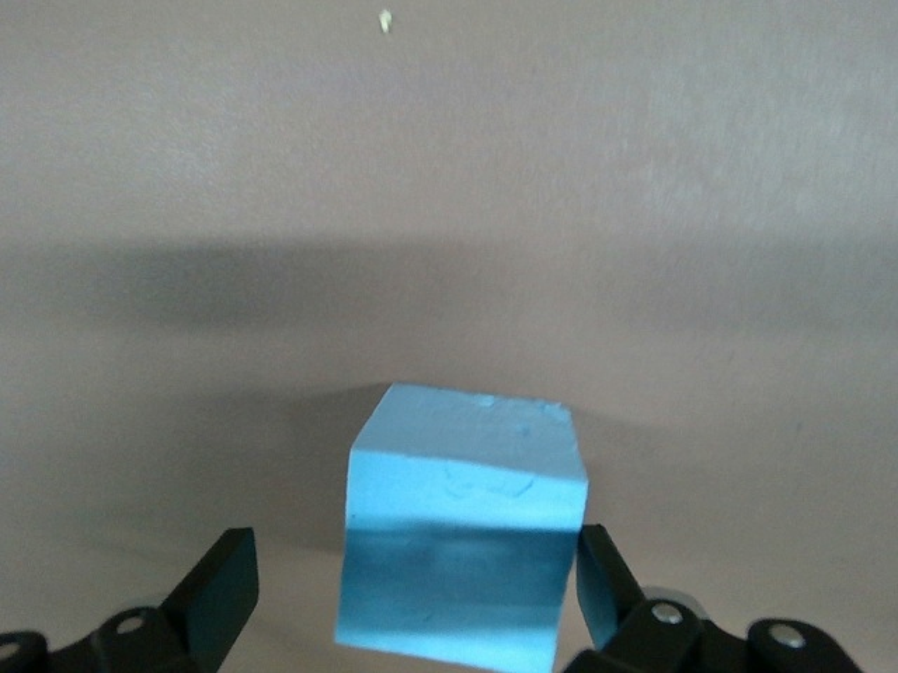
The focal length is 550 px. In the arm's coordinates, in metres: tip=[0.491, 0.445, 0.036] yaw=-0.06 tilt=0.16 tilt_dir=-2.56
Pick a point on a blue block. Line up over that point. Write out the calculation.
Blue block: at (463, 540)
Spot straight below the gripper: (416, 536)
Error right in the picture: about 0.016 m
Error up in the picture: about 0.015 m
Picture right, in the arm's axes = (cos(yaw), sin(yaw)) = (cos(-0.06), sin(-0.06)) = (0.998, -0.060)
Picture up, in the arm's axes = (-sin(yaw), cos(yaw)) = (0.060, 0.998)
Move = error right * picture right + error up * picture up = 0.016 * (0.998, -0.060) + 0.015 * (0.060, 0.998) = (0.017, 0.014) m
Goal = tip + move = (0.491, 0.445) + (0.017, 0.014) = (0.508, 0.459) m
Distance to move = sqrt(0.017^2 + 0.014^2) = 0.022 m
Lined up before the move (within 0.02 m)? 0.022 >= 0.02, so no
